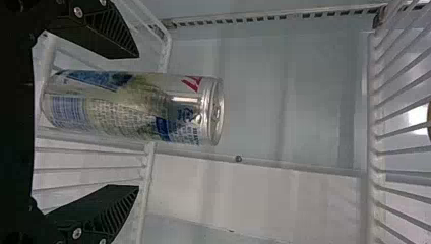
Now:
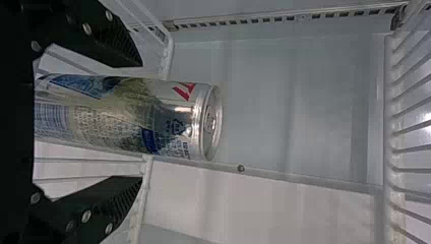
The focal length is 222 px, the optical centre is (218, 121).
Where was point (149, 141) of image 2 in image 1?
[162, 129]
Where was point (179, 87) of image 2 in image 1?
[188, 80]
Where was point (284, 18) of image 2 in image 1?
[276, 18]
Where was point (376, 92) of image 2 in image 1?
[361, 85]
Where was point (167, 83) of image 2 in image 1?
[176, 77]
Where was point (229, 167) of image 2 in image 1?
[227, 157]
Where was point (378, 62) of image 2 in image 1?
[362, 58]
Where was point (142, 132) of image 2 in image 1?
[156, 120]
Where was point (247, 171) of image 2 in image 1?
[244, 160]
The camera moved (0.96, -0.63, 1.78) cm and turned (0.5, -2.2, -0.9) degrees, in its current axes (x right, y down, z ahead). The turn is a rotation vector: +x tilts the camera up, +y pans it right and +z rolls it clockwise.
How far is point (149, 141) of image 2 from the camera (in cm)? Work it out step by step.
In image 1: (162, 129)
Lens distortion: small
With the camera's turn undone = (162, 129) rotated by (-0.5, 2.2, 0.9) degrees = (171, 130)
Disparity in x = 171 - 149 = 22 px
Pixels from centre = 171 - 218 = -47 px
Depth = (focal length * move right - pixels from centre * move ahead) / disparity = (222 * 0.96 - (-47) * 1.78) / 22 = (213.12 - (-83.66)) / 22 = 296.78 / 22 = 13.5 cm
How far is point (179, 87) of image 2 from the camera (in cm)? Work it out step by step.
In image 1: (188, 80)
Lens distortion: small
With the camera's turn undone = (188, 80) rotated by (-0.5, 2.2, 0.9) degrees = (197, 82)
Disparity in x = 197 - 179 = 18 px
Pixels from centre = 197 - 218 = -21 px
Depth = (focal length * move right - pixels from centre * move ahead) / disparity = (222 * 0.96 - (-21) * 1.78) / 18 = (213.12 - (-37.38)) / 18 = 250.5 / 18 = 13.9 cm
